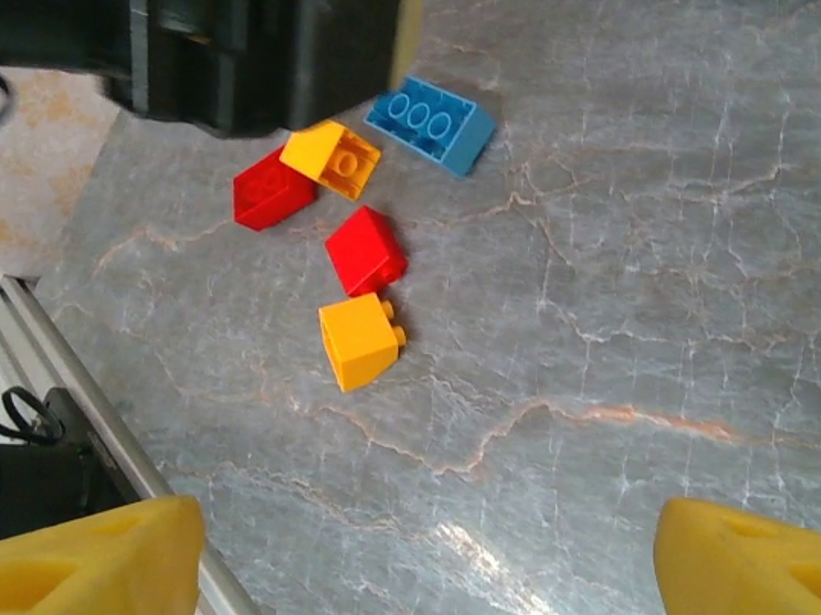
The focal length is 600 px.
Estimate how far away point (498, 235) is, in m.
0.274
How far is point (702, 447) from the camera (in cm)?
20.4
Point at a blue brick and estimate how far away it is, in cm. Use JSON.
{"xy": [444, 125], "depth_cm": 28.8}
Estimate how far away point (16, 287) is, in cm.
59.4
